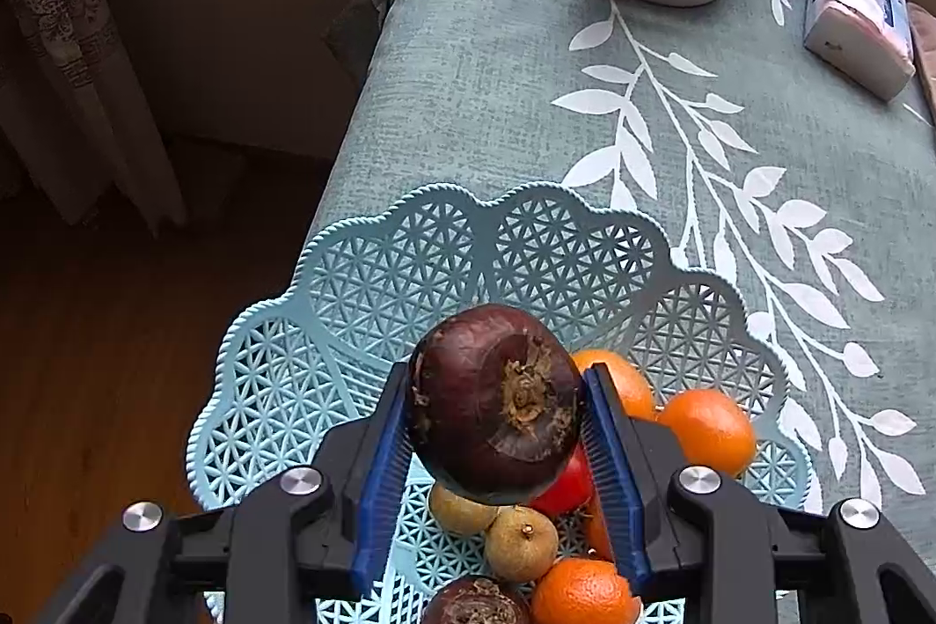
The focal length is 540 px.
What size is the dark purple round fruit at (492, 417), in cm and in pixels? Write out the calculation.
Physical size ≈ 4.2 cm
Endpoints: (487, 503), (499, 304)
Apparent size = √((499 − 487)² + (503 − 304)²) = 199 px
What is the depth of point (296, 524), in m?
0.067
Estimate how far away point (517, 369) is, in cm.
10.6
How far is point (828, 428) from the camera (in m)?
0.228
